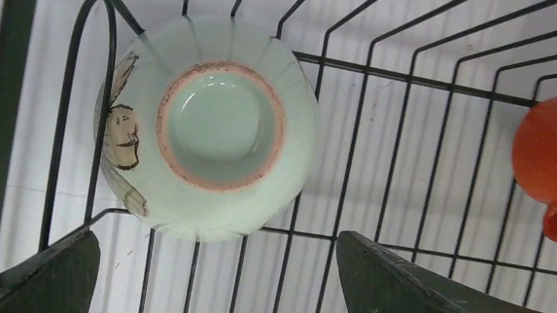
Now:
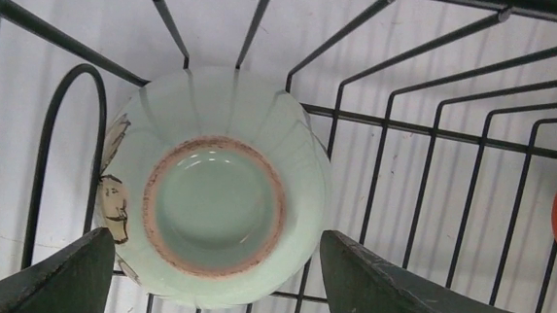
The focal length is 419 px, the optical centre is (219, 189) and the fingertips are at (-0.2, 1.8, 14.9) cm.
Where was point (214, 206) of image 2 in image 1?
[221, 125]
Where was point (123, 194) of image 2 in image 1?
[135, 120]
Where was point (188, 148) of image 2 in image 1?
[198, 70]
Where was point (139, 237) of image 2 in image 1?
[151, 158]
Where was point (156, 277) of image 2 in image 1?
[164, 202]
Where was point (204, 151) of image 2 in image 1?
[212, 74]
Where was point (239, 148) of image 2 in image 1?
[244, 71]
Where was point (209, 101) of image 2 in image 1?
[211, 36]
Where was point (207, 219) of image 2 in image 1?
[214, 137]
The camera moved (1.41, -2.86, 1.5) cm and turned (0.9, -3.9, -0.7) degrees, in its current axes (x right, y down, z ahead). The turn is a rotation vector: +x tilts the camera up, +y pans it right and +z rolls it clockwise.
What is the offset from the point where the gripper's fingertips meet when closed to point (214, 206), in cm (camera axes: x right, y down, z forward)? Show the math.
Same point in image 1: (221, 125)
Lens distortion: small
Without the rotation = (221, 125) rotated by (-0.9, 3.9, 0.7) degrees = (250, 132)
Shift in y = 132 - 206 = -74 px
Pixels from centre = 132 - 189 = -57 px
Depth = (focal length * move down - pixels from centre * move ahead) / shift = (419 * (-2.86) - (-57) * 1.5) / (-74) = (-1198.34 - (-85.5)) / (-74) = -1112.84 / (-74) = 15.0 cm
Right of the camera = (x - centre x) * depth / focal length = (214 - 219) * 15.0 / 419 = -0.2 cm
Down from the camera = (y - centre y) * depth / focal length = (206 - 189) * 15.0 / 419 = 0.6 cm
From the fingertips = (right, down, depth) - fingertips = (-0.2, 0.6, 15.0) - (-0.2, 1.8, 14.9) = (0.0, -1.2, 0.1) cm
Between the fingers? maybe
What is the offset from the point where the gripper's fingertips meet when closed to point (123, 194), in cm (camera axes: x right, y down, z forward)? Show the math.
Same point in image 1: (135, 120)
Lens distortion: small
Without the rotation = (135, 120) rotated by (-0.9, 3.9, 0.7) degrees = (165, 127)
Shift in y = 127 - 194 = -67 px
Pixels from centre = 127 - 189 = -62 px
Depth = (focal length * move down - pixels from centre * move ahead) / shift = (419 * (-2.86) - (-62) * 1.5) / (-67) = (-1198.34 - (-93)) / (-67) = -1105.34 / (-67) = 16.5 cm
Right of the camera = (x - centre x) * depth / focal length = (123 - 219) * 16.5 / 419 = -3.8 cm
Down from the camera = (y - centre y) * depth / focal length = (194 - 189) * 16.5 / 419 = 0.2 cm
From the fingertips = (right, down, depth) - fingertips = (-3.8, 0.2, 16.5) - (-0.2, 1.8, 14.9) = (-3.6, -1.6, 1.6) cm
Between the fingers? no
